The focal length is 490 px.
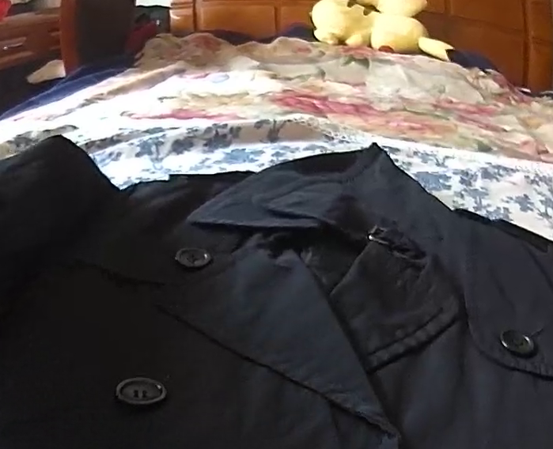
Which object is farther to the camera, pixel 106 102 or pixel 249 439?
pixel 106 102

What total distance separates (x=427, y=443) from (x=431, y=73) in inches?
52.96

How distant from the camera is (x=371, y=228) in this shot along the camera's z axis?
37.9cm

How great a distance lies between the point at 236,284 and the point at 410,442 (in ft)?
0.48

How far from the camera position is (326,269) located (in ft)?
1.05

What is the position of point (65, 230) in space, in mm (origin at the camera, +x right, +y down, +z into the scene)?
(-137, 1, 299)

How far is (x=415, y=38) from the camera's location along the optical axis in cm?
148.8

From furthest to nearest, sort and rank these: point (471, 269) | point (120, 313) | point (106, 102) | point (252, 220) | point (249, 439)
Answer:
point (106, 102), point (252, 220), point (471, 269), point (120, 313), point (249, 439)

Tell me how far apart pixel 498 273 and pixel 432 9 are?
1.59m

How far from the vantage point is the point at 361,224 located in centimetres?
37.6

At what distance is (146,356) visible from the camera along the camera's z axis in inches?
8.86

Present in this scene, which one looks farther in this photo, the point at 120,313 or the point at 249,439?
the point at 120,313

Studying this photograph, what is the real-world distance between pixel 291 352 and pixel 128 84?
39.35 inches

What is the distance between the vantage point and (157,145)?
587 millimetres

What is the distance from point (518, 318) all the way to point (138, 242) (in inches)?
10.26

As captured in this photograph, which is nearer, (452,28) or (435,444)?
(435,444)

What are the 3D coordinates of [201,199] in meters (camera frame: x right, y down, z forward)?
(-0.061, -0.021, 0.401)

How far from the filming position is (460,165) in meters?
0.60

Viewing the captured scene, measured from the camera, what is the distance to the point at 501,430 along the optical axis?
196 millimetres

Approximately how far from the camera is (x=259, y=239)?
0.35m

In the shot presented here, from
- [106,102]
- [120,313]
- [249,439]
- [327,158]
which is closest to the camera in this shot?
[249,439]

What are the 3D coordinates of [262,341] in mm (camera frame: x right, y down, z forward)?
(-7, 59, 245)

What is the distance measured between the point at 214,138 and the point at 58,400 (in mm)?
469
